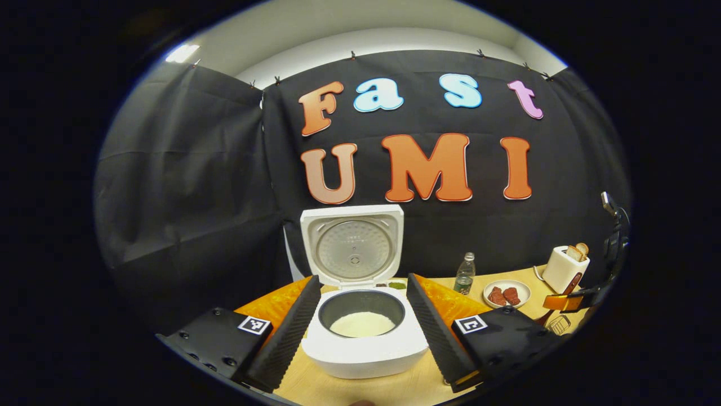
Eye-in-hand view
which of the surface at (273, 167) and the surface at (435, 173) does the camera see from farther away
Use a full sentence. Comparing the surface at (435, 173) and the surface at (273, 167), the more distant object is the surface at (273, 167).
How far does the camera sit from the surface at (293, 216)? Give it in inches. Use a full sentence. Seen from the camera, the surface at (293, 216) lies at a depth of 41.7 inches.
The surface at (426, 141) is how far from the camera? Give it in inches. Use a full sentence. Relative to the camera, the surface at (426, 141) sits at a depth of 26.0 inches.
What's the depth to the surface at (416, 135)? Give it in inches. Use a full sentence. From where the picture was taken, the surface at (416, 135) is about 26.6 inches away.
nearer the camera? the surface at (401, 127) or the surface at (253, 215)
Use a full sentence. Between the surface at (253, 215) and the surface at (401, 127), the nearer to the camera turns out to be the surface at (401, 127).
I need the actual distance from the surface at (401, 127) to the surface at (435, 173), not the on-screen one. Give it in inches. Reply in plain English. Straight-line distance, the surface at (401, 127) to the surface at (435, 173): 10.6 inches.
